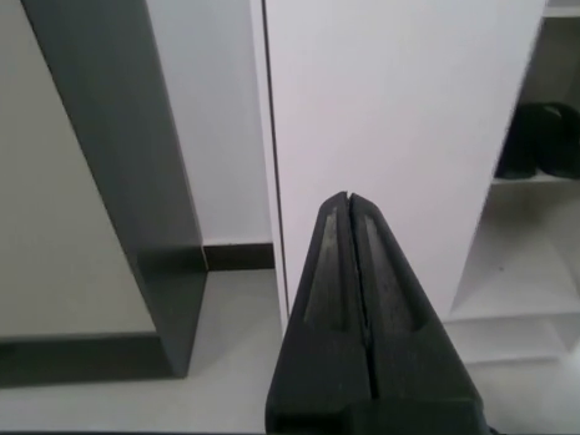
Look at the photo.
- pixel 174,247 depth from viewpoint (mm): 689
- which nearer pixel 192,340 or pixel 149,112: pixel 149,112
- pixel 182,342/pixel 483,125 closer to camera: pixel 483,125
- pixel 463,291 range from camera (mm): 664
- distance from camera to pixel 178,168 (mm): 721
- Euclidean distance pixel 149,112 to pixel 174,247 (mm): 218
